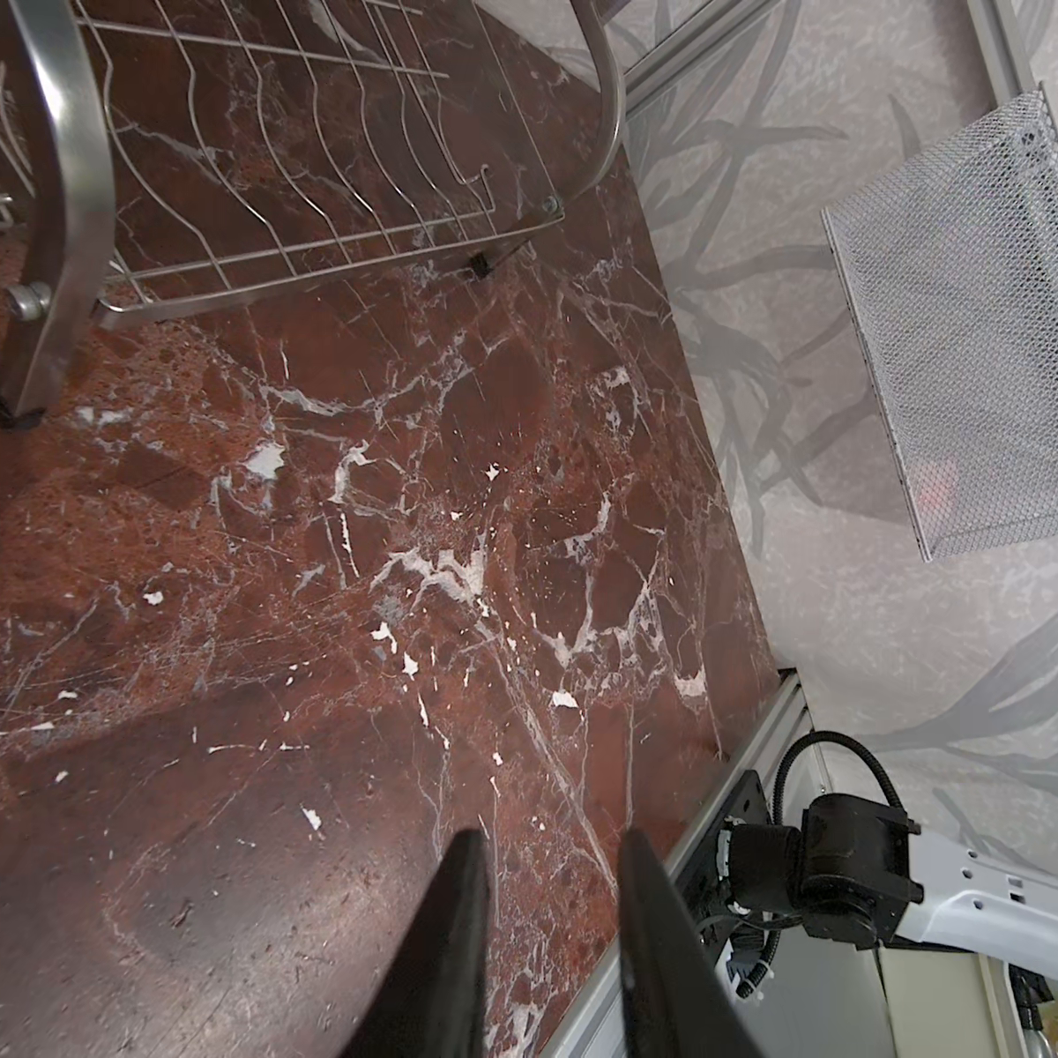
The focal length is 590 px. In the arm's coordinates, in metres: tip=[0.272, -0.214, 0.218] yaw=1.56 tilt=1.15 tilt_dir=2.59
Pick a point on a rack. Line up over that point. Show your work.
Rack: at (227, 152)
Going straight down, the gripper lands at: (119, 844)
Offset right in the image ≈ -0.036 m (measured in the arm's xy plane; from this camera angle, the point appears right of the landing spot)
Offset up in the image ≈ 0.305 m
Image right, in the arm's axes = (cos(yaw), sin(yaw)) = (cos(1.56), sin(1.56)) = (0.011, 1.000)
Image up, in the arm's axes = (-sin(yaw), cos(yaw)) = (-1.000, 0.011)
Move = offset right · image right + offset up · image up = -0.036 · (0.011, 1.000) + 0.305 · (-1.000, 0.011) = (-0.305, -0.033) m
New position = tip + move = (0.272, -0.214) + (-0.305, -0.033) = (-0.033, -0.247) m
Distance to move = √((-0.305)² + (-0.033)²) = 0.307 m
Already lined up (within 0.02 m)? 0.307 ≥ 0.02, so no
